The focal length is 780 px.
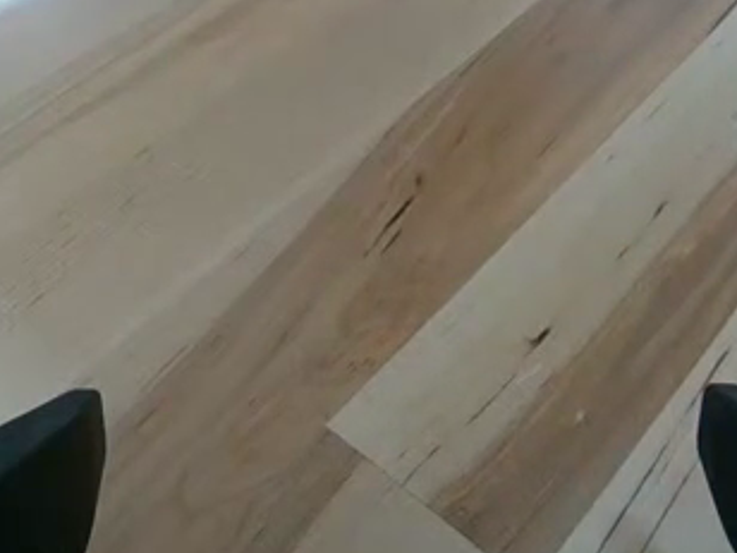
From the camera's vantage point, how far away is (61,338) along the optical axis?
15.8 centimetres

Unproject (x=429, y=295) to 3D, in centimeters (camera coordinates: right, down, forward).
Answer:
(1.2, 0.4, 16.1)

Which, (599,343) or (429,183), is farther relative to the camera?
(429,183)

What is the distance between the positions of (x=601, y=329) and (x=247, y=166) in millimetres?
90

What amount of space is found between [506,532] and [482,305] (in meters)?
0.05

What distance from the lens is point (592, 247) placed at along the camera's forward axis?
0.17m

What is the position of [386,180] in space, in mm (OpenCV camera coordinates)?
(4, -22, 182)

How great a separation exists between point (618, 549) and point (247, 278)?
8.9 cm

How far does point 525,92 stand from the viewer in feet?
0.66

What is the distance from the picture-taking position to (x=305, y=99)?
0.20 metres

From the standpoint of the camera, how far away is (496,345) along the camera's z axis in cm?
15.3

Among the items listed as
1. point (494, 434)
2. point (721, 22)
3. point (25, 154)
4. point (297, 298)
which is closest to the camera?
point (494, 434)

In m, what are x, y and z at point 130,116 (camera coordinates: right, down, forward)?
(-0.062, -0.042, 0.201)

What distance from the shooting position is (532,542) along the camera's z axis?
0.13 meters

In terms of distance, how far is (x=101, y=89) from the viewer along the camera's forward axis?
20.9 cm

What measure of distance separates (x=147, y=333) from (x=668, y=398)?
0.10 m

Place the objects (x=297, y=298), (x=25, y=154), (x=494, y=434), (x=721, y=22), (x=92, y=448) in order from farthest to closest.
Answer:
1. (x=721, y=22)
2. (x=25, y=154)
3. (x=297, y=298)
4. (x=494, y=434)
5. (x=92, y=448)

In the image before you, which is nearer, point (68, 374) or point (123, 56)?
point (68, 374)

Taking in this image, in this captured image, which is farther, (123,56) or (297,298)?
(123,56)

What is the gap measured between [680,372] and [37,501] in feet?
0.38

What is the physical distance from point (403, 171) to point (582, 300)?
0.171ft

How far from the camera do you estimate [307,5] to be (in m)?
0.23

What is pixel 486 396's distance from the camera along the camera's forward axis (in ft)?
0.48
